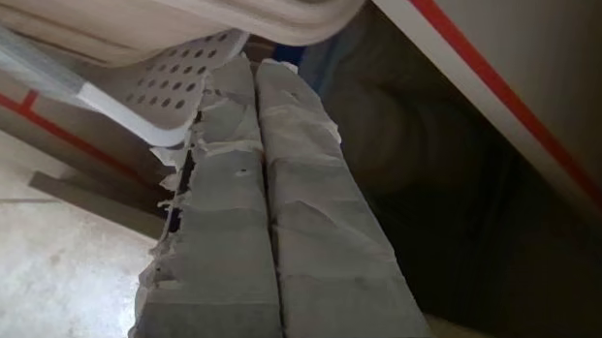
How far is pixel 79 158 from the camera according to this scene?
61.0 centimetres

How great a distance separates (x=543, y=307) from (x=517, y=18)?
16.21 inches

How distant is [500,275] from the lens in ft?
2.219

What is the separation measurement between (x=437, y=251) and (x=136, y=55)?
377 millimetres

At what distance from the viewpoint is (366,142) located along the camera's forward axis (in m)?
0.573

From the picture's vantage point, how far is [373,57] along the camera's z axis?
55.2cm

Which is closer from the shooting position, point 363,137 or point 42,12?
point 42,12

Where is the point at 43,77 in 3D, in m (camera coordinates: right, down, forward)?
(-0.163, -0.057, 0.373)

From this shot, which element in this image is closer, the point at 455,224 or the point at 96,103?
the point at 96,103

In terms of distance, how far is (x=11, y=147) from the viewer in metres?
0.523

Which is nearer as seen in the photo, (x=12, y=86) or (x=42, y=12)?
(x=42, y=12)

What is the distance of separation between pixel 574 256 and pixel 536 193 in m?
0.071

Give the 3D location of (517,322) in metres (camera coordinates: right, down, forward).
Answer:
(0.203, 0.146, 0.652)

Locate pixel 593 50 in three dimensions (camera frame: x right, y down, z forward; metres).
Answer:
(0.157, -0.066, 0.365)

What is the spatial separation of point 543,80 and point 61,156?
44.7 centimetres

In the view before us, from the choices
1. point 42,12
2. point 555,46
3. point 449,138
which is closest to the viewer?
point 555,46

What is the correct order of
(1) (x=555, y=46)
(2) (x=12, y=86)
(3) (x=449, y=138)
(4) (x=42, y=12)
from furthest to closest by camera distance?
(3) (x=449, y=138) > (2) (x=12, y=86) > (4) (x=42, y=12) > (1) (x=555, y=46)

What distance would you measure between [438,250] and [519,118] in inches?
14.84

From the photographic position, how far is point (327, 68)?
0.504 metres

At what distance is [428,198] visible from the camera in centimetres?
65.2

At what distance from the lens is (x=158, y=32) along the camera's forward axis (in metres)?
0.400

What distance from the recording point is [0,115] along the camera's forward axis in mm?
536

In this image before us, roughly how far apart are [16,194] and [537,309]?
0.533m
